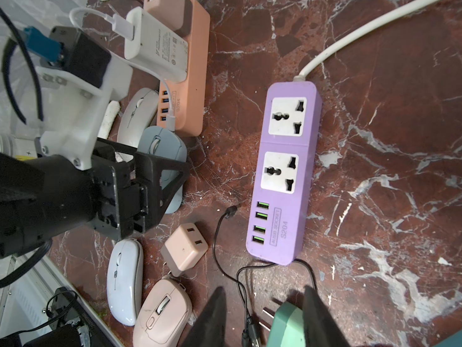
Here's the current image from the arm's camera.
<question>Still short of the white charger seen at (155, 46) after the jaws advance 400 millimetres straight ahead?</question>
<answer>No</answer>
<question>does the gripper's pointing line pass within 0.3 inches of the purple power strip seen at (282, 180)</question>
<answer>No</answer>
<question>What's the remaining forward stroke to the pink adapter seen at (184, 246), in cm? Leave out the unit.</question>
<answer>12.3</answer>
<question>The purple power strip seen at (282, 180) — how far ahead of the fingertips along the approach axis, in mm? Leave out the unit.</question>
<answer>113</answer>
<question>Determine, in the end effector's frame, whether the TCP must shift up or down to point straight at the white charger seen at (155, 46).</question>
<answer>up</answer>
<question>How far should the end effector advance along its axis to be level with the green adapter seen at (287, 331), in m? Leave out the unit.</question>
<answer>0.049</answer>
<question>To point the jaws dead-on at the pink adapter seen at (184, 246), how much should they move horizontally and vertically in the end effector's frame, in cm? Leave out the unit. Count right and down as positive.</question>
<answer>-9.3, 9.2</answer>
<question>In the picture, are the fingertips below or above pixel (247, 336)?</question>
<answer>Above</answer>
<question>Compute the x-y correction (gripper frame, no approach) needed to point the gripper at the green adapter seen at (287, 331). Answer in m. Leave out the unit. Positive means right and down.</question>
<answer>0.021, 0.113</answer>
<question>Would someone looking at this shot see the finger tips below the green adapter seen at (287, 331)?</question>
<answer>No</answer>
